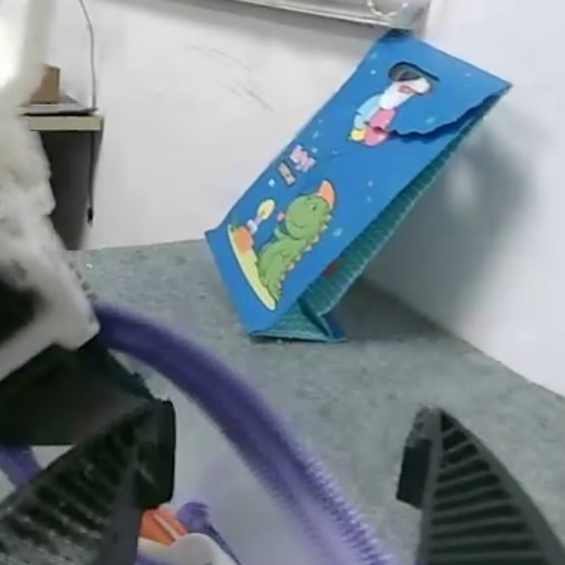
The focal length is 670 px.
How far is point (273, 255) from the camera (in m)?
0.596
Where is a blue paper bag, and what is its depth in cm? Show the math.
Position in the image: (346, 199)
Edges: (242, 325), (436, 49)
Apparent span = sqrt((436 - 242)**2 + (325 - 49)**2) = 337 px
Physical span ~ 27.8 cm
Depth = focal length * physical span / apparent span = 670 * 27.8 / 337 = 55.3 cm
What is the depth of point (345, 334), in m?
0.580
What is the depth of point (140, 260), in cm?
67.6
